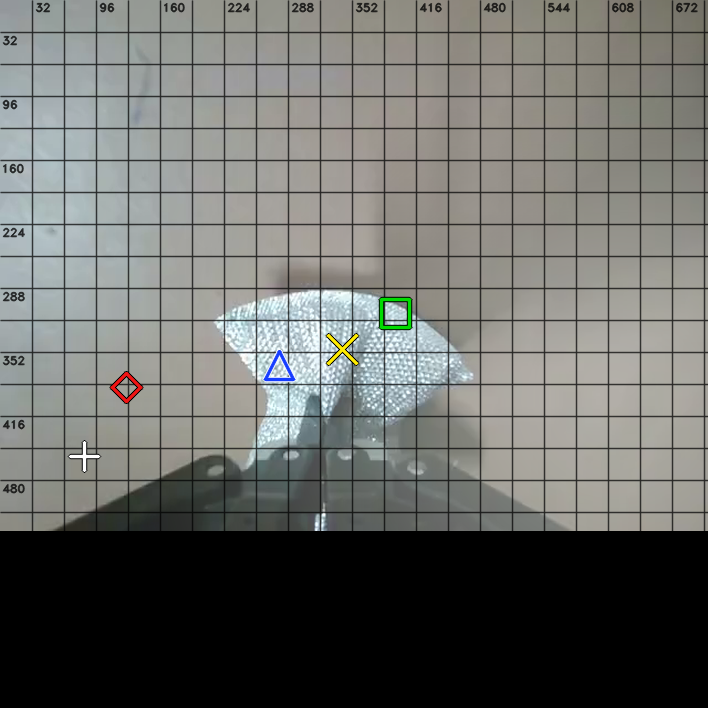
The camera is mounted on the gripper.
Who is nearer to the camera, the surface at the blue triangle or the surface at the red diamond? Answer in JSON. {"estimate": "surface at the blue triangle"}
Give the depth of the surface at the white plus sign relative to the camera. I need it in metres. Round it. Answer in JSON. {"estimate_m": 0.20}
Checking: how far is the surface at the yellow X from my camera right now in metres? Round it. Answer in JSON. {"estimate_m": 0.14}
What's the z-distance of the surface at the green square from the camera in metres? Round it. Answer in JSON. {"estimate_m": 0.14}
